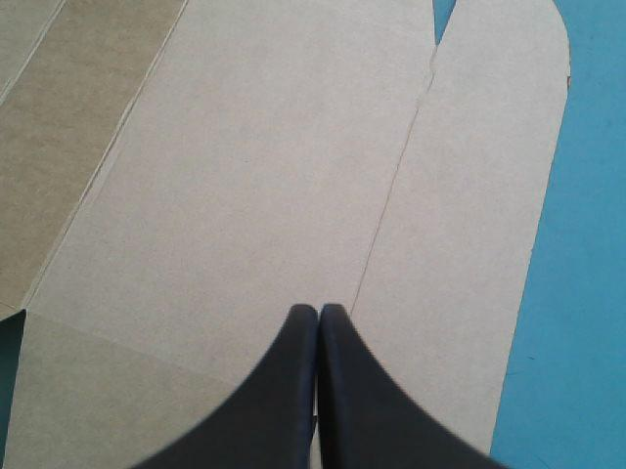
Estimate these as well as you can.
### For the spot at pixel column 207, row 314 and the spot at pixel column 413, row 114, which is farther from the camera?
spot at pixel column 413, row 114

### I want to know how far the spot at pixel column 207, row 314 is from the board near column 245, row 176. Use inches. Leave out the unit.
3.6

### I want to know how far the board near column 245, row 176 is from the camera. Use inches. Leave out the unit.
12.7

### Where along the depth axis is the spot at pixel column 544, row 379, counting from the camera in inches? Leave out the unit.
11.5

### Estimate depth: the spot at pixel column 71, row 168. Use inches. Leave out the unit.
12.4

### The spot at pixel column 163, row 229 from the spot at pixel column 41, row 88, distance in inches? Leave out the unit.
5.2

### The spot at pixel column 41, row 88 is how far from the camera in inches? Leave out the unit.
13.0

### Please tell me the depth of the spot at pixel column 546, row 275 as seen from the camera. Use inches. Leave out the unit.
12.2

